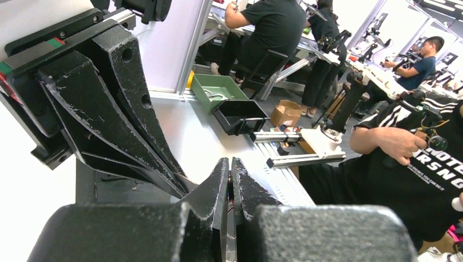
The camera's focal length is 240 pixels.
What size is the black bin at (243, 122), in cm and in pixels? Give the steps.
True span ≈ 15.1 cm
Opposite edges: (226, 100), (252, 131)
Apparent span = √((252 − 226)² + (131 − 100)²) = 40 px
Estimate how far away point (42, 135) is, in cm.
15.2
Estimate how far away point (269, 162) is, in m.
0.79
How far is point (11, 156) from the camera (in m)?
0.48
